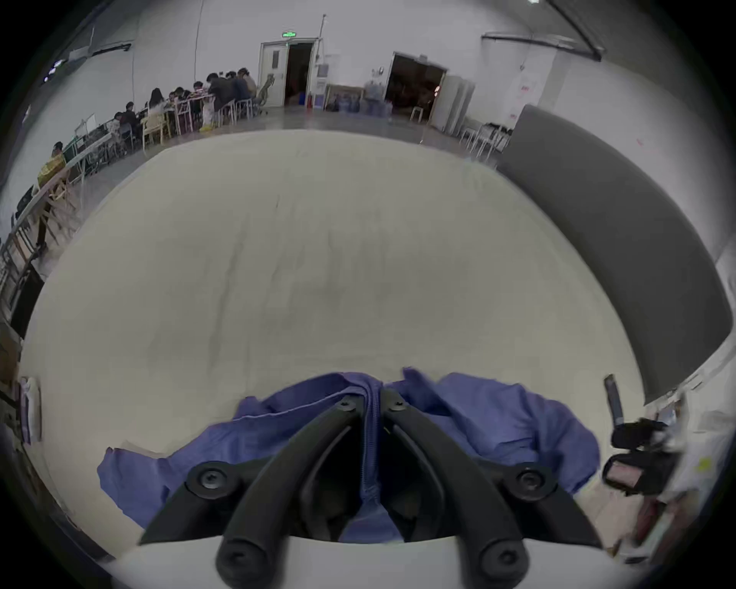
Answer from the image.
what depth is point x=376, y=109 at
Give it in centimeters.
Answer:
It's roughly 421.1 cm from the lens.
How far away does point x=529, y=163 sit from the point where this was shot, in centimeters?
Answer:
Estimated at 81.6 cm.
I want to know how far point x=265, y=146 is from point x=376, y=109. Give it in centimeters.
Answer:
~550.4 cm
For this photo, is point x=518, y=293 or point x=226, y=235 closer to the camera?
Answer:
Point x=226, y=235 is nearer the lens.
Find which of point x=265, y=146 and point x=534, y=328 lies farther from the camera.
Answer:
It would be point x=265, y=146.
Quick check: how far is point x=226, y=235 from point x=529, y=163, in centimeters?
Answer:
I'd say 135.6 cm.
